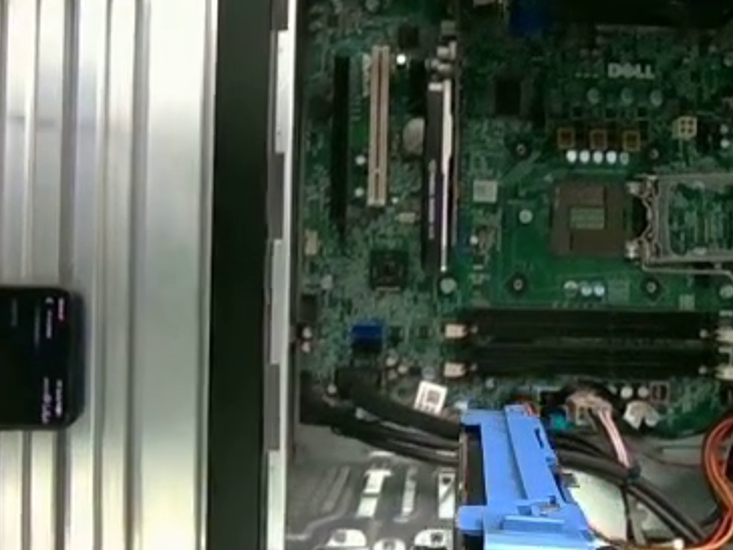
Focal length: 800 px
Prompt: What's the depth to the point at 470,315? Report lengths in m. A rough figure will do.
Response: approximately 0.43 m

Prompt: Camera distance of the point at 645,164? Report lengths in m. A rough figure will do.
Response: approximately 0.43 m

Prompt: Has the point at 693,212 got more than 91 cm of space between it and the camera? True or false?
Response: false

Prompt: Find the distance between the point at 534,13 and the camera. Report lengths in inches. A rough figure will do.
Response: approximately 16 in

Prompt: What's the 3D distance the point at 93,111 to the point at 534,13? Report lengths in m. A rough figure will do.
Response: approximately 0.25 m

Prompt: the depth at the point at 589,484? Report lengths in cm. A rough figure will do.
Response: approximately 44 cm

